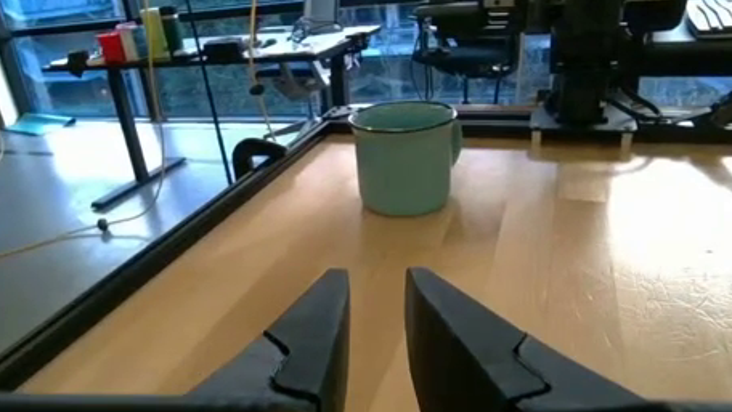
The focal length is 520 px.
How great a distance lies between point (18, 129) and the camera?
14.116 feet

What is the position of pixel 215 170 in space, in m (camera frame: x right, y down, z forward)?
(-0.954, -0.223, 3.218)

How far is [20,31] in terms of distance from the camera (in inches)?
158.96

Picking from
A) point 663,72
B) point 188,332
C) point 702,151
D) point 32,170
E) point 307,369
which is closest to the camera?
point 307,369

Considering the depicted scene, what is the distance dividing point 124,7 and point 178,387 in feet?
13.637

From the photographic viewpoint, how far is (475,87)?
9.675 feet

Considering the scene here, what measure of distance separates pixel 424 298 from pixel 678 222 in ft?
1.617

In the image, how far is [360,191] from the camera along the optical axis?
57.0 centimetres

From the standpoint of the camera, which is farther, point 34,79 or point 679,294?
point 34,79

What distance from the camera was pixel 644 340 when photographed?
0.359 m

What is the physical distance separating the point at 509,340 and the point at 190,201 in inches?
114.93

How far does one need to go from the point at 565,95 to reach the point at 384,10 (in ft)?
9.142

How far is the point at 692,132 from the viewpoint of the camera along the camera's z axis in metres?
0.671

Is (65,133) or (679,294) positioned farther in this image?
(65,133)

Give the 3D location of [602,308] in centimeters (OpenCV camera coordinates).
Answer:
(16.9, 7.4, 39.1)

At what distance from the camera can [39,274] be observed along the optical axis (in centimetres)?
220.3

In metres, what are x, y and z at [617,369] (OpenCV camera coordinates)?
(0.154, 0.101, 0.335)

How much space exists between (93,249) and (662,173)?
243.1cm

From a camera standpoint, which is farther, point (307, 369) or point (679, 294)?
point (679, 294)

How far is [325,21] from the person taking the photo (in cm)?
305.9

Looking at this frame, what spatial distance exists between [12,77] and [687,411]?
17.612ft

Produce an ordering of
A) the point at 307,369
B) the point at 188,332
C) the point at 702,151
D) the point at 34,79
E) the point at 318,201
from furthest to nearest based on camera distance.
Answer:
the point at 34,79 → the point at 702,151 → the point at 318,201 → the point at 188,332 → the point at 307,369

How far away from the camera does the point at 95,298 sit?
0.415m
